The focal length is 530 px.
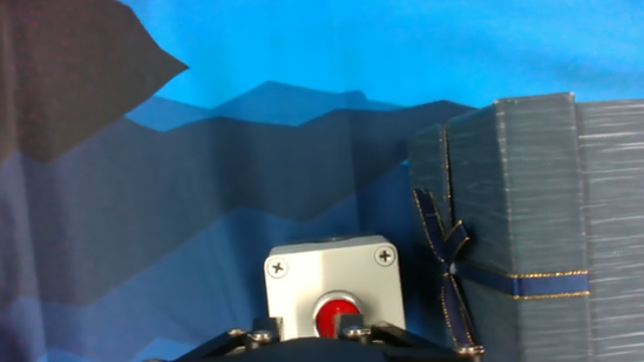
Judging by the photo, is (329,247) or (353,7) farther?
(353,7)

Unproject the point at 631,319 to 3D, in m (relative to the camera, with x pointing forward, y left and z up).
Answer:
(0.227, -0.131, -0.059)

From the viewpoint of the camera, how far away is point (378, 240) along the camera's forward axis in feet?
0.994

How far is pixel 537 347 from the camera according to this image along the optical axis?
22.0cm

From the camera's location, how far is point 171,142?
364 millimetres

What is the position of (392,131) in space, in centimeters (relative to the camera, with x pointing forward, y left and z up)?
(36.7, -4.9, 3.4)

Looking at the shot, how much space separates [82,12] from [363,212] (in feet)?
0.778

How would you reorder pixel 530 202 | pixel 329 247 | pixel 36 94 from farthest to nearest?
pixel 36 94, pixel 329 247, pixel 530 202

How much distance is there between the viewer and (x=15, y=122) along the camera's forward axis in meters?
0.361

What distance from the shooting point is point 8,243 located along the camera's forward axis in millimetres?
361

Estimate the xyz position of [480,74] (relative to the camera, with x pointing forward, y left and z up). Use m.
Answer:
(0.369, -0.109, 0.074)

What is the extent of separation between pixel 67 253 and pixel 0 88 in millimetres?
122

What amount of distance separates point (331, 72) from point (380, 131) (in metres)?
0.054

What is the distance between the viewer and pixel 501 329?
23.4 centimetres

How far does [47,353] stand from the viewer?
36.1 centimetres

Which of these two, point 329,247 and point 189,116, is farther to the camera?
point 189,116

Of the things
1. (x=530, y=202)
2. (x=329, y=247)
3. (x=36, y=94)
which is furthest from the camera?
(x=36, y=94)

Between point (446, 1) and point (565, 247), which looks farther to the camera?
point (446, 1)

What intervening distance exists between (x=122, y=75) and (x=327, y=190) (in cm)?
16.2

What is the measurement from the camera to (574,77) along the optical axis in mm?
370

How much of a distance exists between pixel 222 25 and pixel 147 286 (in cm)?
18.7

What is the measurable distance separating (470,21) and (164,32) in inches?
8.30

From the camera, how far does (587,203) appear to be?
0.737ft
